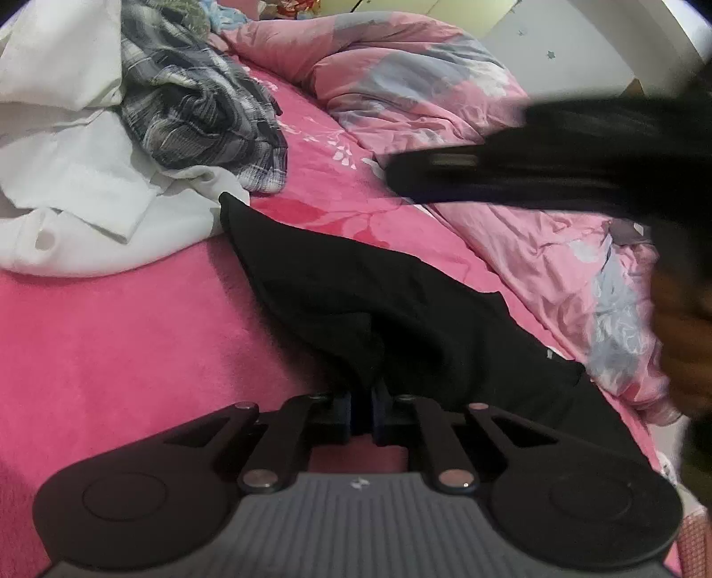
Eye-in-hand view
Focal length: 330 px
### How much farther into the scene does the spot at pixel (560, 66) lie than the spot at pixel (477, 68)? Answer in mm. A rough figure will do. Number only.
1048

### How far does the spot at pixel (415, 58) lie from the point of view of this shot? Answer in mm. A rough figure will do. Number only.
546

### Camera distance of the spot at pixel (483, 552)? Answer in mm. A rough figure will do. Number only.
39

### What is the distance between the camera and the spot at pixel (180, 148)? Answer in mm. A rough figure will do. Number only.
148

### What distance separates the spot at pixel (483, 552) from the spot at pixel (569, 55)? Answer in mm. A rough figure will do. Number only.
2819

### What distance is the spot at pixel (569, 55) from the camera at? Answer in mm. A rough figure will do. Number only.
1524

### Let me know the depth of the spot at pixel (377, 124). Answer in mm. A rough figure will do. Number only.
566

